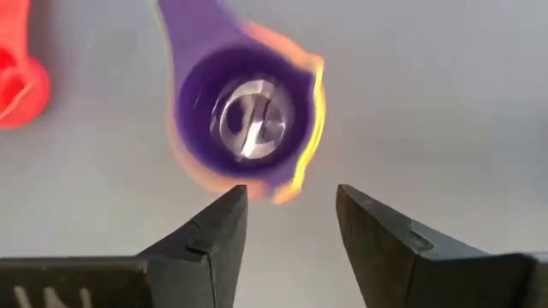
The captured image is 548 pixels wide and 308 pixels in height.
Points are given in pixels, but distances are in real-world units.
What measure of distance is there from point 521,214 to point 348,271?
12.7cm

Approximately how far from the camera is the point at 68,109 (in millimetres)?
219

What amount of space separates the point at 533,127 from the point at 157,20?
28.4cm

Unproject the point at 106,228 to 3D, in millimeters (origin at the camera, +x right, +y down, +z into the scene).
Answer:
(-129, 57, 216)

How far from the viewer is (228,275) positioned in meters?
0.08

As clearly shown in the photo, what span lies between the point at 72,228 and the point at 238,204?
0.20m

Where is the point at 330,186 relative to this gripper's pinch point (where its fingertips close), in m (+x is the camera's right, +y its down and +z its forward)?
(0.031, 0.004, 0.094)

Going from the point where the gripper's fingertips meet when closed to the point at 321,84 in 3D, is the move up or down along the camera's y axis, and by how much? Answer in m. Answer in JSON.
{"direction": "up", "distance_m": 0.070}

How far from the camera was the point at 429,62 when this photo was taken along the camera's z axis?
199 mm

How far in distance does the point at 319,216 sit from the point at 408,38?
143mm

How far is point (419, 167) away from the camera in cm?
19.9

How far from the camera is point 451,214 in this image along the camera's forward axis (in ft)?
0.65

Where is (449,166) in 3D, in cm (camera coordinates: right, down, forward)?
(12.5, 0.8, 19.7)

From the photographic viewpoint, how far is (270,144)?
18.1 cm

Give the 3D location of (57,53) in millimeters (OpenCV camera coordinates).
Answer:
(-170, -81, 219)

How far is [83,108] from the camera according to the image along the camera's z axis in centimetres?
21.8

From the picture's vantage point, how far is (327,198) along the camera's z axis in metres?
0.20

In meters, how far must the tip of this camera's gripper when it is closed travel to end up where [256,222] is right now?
0.10

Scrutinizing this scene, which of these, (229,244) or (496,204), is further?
(496,204)

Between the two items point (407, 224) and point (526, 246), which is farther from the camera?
point (526, 246)

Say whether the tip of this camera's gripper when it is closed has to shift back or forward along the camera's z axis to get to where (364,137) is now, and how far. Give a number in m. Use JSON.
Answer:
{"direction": "forward", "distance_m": 0.092}

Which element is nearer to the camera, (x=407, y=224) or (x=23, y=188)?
(x=407, y=224)

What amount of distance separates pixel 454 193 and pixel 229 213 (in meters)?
0.18

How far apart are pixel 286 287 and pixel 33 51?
0.885ft

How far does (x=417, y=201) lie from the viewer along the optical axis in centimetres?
19.9
